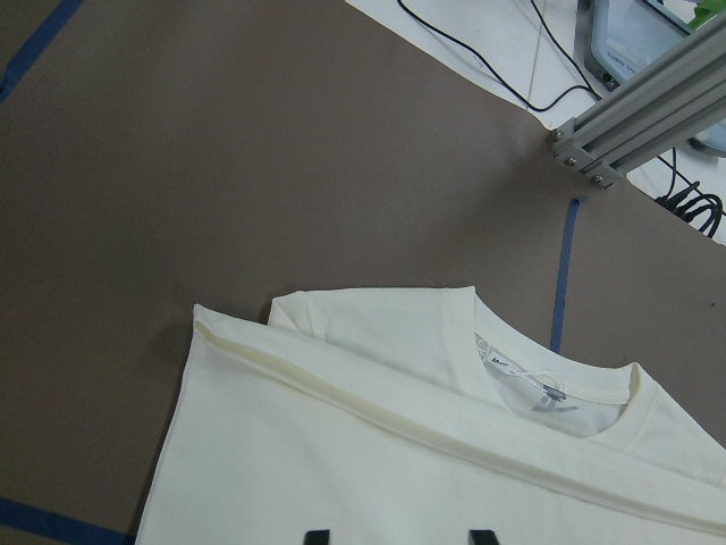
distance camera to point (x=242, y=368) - 29.4 centimetres
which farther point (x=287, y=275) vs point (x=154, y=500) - point (x=287, y=275)
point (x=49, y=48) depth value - 30.5 centimetres
